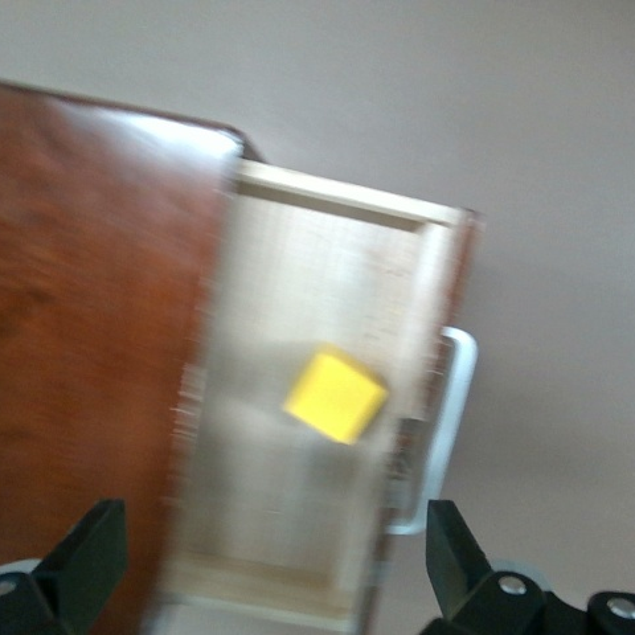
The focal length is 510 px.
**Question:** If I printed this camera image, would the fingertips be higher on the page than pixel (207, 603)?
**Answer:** Yes

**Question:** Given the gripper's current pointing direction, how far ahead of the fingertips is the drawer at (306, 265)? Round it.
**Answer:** Approximately 0.23 metres

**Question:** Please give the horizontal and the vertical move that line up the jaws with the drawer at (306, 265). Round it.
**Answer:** Right: 0.01 metres, then up: 0.09 metres

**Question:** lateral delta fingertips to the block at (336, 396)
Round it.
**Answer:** Right: 0.03 metres

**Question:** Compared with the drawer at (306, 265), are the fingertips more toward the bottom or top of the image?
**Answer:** Bottom

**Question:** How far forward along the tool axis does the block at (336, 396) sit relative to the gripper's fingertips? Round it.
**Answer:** Approximately 0.19 metres

